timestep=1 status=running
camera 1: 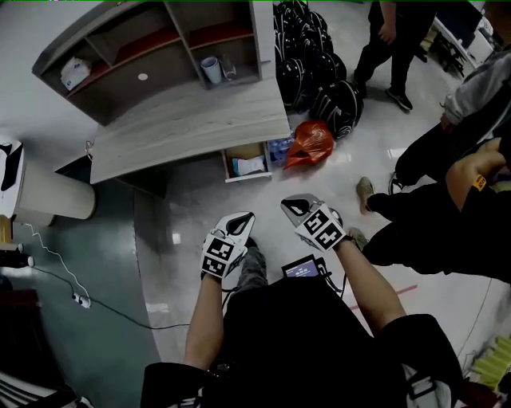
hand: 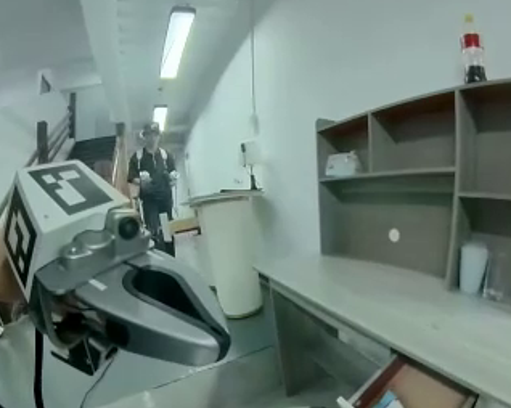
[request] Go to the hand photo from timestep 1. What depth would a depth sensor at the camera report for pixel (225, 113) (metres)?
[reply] 2.764m
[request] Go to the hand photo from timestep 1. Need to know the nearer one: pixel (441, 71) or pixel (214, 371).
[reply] Pixel (441, 71)
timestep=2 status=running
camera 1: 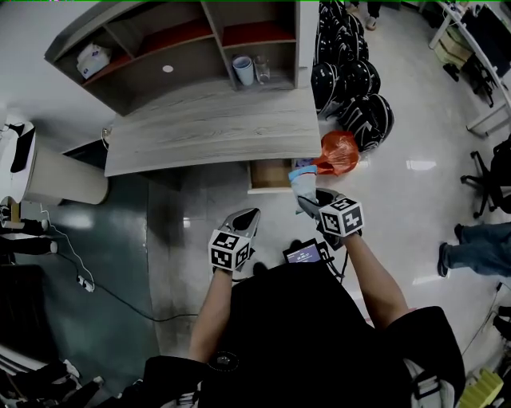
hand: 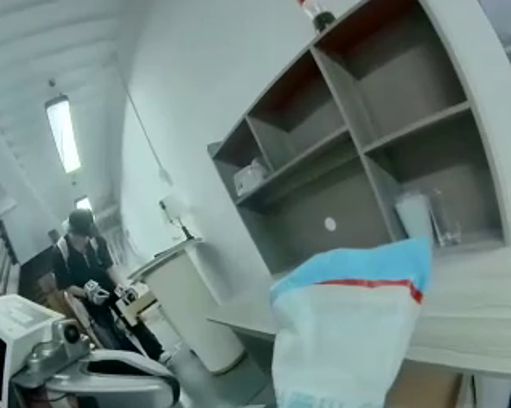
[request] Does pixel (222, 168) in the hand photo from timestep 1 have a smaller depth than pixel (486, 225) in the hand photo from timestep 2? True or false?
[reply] False
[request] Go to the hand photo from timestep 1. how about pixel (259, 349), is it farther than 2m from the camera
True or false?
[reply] False
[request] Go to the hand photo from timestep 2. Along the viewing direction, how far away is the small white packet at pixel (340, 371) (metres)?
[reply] 0.080m
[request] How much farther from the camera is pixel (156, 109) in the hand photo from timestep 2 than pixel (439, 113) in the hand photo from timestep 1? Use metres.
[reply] 1.088m
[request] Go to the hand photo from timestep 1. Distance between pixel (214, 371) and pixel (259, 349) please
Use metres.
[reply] 0.239m
